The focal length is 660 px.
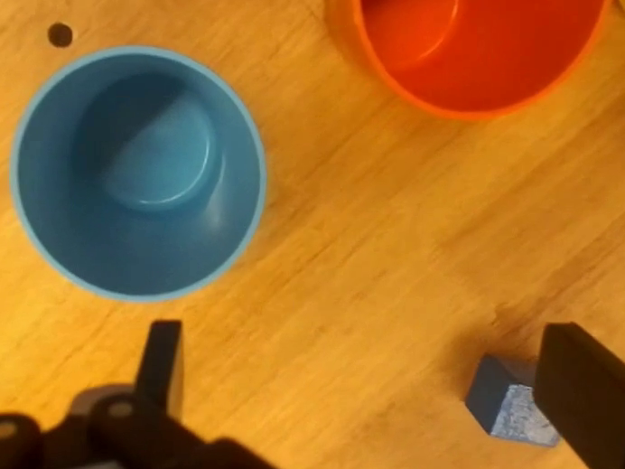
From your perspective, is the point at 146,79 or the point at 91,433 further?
the point at 146,79

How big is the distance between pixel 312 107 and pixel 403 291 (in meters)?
0.097

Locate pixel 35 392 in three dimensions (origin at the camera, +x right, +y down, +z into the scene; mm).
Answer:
(-132, 76, 302)

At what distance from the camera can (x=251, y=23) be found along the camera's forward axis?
0.907 feet

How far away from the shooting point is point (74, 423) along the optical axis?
113 mm

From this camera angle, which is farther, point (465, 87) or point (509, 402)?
point (509, 402)

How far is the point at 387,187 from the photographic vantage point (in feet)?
1.003

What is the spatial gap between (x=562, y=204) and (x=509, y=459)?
5.38 inches

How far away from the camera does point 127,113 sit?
0.273 meters

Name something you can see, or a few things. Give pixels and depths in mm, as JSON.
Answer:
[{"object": "dark-blue block", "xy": [510, 404], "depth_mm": 312}]

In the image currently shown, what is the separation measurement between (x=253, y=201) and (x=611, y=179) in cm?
18.9

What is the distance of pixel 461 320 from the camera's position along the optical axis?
0.331 metres

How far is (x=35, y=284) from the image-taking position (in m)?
0.288

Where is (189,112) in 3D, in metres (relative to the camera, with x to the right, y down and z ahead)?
(-0.052, -0.051, 0.277)

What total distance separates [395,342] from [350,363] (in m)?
0.024

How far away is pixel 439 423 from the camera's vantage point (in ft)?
1.130

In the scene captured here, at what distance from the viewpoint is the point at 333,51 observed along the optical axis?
286mm

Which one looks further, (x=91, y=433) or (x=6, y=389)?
(x=6, y=389)
